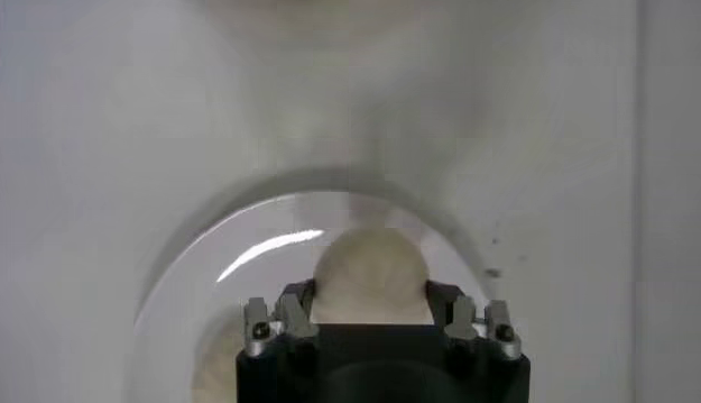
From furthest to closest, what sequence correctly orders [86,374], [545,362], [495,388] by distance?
[545,362]
[86,374]
[495,388]

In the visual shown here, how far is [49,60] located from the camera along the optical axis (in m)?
0.313

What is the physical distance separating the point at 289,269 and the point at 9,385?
0.820ft

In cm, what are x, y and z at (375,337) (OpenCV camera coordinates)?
(1.0, 5.7, 15.4)

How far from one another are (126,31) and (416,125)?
27.1cm

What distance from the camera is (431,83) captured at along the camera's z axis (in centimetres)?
35.0

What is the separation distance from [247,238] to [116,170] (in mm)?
130

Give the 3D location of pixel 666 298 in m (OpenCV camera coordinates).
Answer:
(0.309, 0.094, 0.353)

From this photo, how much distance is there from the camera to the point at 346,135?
0.340m

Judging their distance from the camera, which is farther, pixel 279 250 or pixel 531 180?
pixel 531 180

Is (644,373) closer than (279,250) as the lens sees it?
No

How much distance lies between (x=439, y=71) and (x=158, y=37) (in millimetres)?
256

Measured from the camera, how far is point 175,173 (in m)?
0.324

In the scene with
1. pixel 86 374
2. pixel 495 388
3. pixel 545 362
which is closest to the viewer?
pixel 495 388

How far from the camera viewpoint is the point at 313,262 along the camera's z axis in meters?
0.328

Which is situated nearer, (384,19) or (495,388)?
(495,388)

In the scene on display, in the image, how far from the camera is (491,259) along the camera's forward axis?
1.170ft

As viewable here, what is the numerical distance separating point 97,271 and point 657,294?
0.529 m

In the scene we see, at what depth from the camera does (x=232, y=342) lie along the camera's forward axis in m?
0.318

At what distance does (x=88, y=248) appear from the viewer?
12.41 inches

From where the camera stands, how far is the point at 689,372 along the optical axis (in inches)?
13.13

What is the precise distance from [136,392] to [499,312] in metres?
0.304

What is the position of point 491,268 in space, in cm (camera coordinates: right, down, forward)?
(13.8, 6.6, 35.7)
